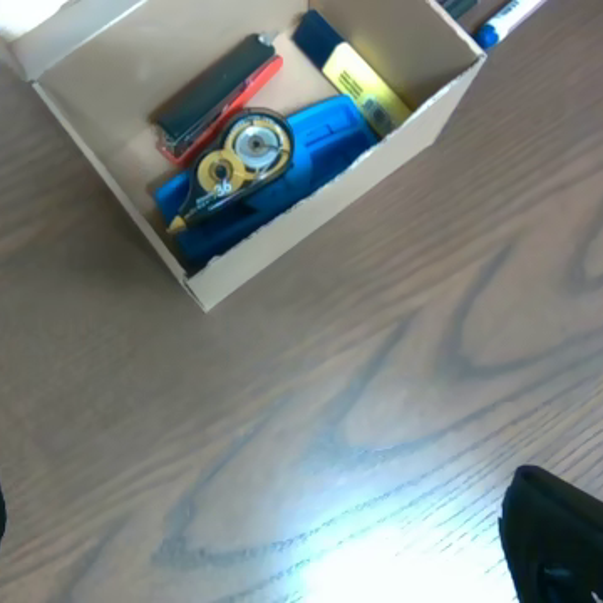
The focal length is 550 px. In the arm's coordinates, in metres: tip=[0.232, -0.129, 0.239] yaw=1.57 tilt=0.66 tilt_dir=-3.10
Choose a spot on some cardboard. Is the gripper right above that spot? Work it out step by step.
Cardboard: at (111, 56)
Spot straight below the gripper: (258, 437)
Gap right in the picture ≈ -0.082 m
Gap up in the picture ≈ 0.211 m
Picture right, in the arm's axes = (cos(yaw), sin(yaw)) = (cos(1.57), sin(1.57)) = (0.001, 1.000)
Picture up, in the arm's axes = (-sin(yaw), cos(yaw)) = (-1.000, 0.001)
Move = gap right × picture right + gap up × picture up = -0.082 × (0.001, 1.000) + 0.211 × (-1.000, 0.001) = (-0.211, -0.082) m
New position = tip + move = (0.232, -0.129) + (-0.211, -0.082) = (0.021, -0.211) m
Distance to move = √((-0.211)² + (-0.082)²) = 0.226 m
Lined up (within 0.02 m)? 0.226 ≥ 0.02, so no
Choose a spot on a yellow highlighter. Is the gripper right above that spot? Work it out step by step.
Yellow highlighter: at (322, 44)
Spot straight below the gripper: (258, 437)
Gap right in the picture ≈ 0.043 m
Gap up in the picture ≈ 0.258 m
Picture right, in the arm's axes = (cos(yaw), sin(yaw)) = (cos(1.57), sin(1.57)) = (0.001, 1.000)
Picture up, in the arm's axes = (-sin(yaw), cos(yaw)) = (-1.000, 0.001)
Move = gap right × picture right + gap up × picture up = 0.043 × (0.001, 1.000) + 0.258 × (-1.000, 0.001) = (-0.258, 0.043) m
New position = tip + move = (0.232, -0.129) + (-0.258, 0.043) = (-0.026, -0.086) m
Distance to move = √((-0.258)² + 0.043²) = 0.262 m
Lined up (within 0.02 m)? 0.262 ≥ 0.02, so no
